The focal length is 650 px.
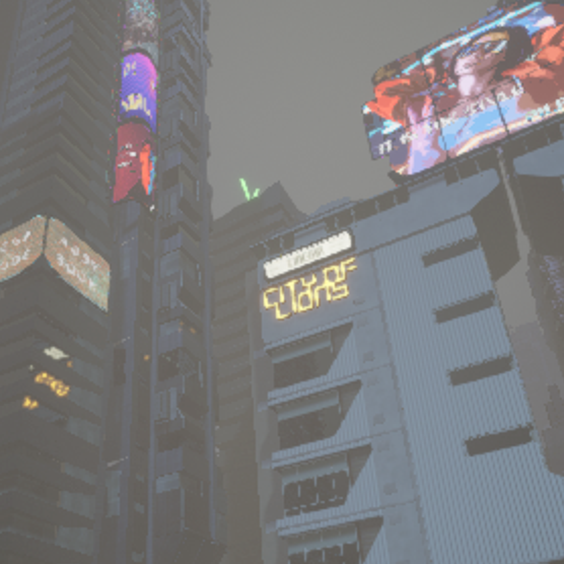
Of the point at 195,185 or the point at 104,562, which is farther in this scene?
the point at 195,185

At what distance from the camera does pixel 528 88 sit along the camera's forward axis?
63938 mm

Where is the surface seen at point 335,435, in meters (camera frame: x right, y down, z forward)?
(4.46, 13.02, 53.11)

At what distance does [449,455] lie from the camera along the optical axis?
4793cm

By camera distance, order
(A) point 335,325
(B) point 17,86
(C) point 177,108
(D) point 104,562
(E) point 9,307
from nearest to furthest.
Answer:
(D) point 104,562, (E) point 9,307, (A) point 335,325, (B) point 17,86, (C) point 177,108

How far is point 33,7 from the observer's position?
84.3m

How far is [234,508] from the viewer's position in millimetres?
69723

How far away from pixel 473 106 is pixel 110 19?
153ft

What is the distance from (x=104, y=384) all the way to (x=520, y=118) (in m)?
44.2

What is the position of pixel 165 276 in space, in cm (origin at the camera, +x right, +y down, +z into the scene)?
(-1178, -9, 6569)

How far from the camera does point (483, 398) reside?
49.3 m

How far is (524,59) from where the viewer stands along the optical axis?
66072 millimetres

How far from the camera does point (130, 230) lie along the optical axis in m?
67.5

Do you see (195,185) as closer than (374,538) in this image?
No

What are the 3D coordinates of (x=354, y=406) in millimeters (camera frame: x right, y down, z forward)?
(6011, 10733, 53826)

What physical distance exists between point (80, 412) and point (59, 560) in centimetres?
1246

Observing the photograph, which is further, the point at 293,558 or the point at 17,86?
the point at 17,86

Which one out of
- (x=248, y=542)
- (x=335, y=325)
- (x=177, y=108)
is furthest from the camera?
(x=177, y=108)

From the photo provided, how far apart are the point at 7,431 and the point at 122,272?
22280 mm

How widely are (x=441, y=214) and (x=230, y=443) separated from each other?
35.7 m

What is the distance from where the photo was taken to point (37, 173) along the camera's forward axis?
2492 inches

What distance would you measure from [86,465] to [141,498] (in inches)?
204

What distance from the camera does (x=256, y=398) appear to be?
6250 centimetres
